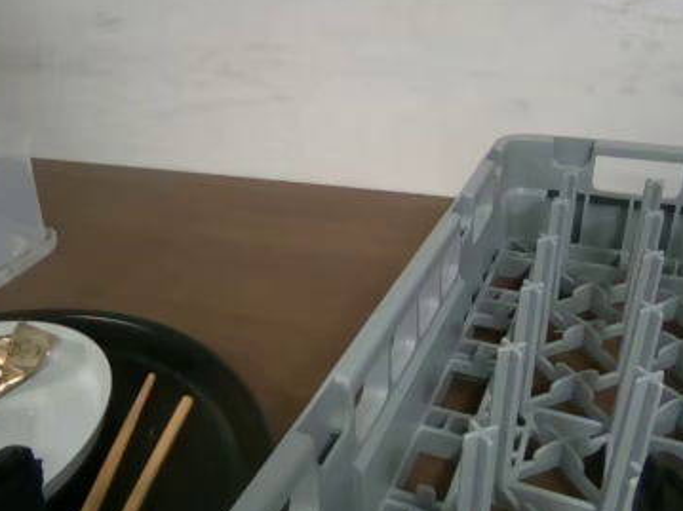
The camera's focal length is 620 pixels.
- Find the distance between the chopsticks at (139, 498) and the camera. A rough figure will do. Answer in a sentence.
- From the lens, the chopsticks at (139, 498) is about 303 mm away.
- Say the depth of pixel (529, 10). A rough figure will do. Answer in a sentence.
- Along the camera's viewing axis, pixel (529, 10) is 541 mm out.
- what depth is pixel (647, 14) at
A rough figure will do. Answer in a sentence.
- Along the camera's viewing axis, pixel (647, 14) is 514 mm out.
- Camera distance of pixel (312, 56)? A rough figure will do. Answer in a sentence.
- The distance between the lens and pixel (312, 56) is 623 mm.
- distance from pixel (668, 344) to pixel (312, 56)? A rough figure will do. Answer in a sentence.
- The distance separating pixel (668, 344) and pixel (312, 56) is roughly 421 mm.
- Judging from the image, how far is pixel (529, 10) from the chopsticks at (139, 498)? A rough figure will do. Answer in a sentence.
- In the real scene, pixel (529, 10) and the chopsticks at (139, 498) are separated by 489 mm, point to point.
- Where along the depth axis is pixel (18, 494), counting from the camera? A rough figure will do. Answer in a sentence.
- From where the picture was taken, pixel (18, 494) is about 87 mm away.
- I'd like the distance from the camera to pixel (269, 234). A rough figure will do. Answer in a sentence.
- Pixel (269, 234) lies at roughly 583 mm from the camera.
